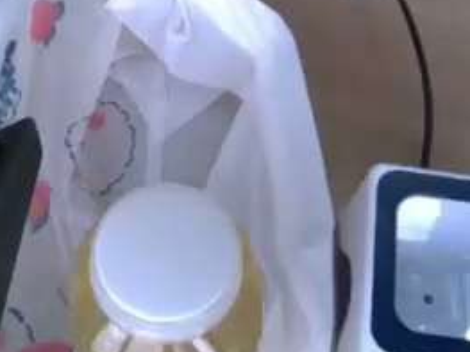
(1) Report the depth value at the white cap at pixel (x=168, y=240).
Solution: Roughly 152 millimeters.
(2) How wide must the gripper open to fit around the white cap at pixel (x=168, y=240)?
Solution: Around 39 millimeters across.
